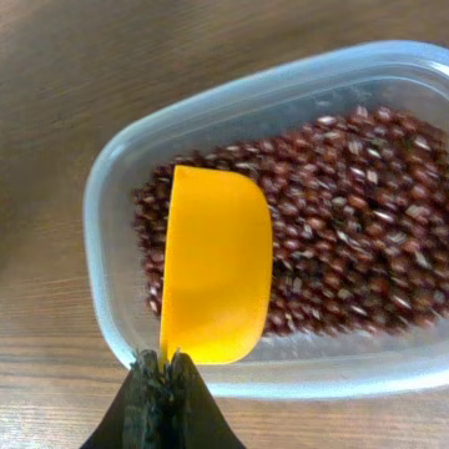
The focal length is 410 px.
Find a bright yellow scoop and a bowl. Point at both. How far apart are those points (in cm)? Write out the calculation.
Bright yellow scoop: at (218, 242), depth: about 11.1 cm
Bowl: at (415, 76), depth: about 13.7 cm
Offset in the image plane: about 9.0 cm
Depth offset = 13.7 - 11.1 = 2.6 cm
Distance = sqrt(offset in the image plane^2 + depth offset^2) = sqrt(9.0^2 + 2.6^2) = 9.4 cm
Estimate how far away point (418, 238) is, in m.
0.156
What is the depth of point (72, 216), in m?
0.281
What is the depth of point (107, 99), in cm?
27.6
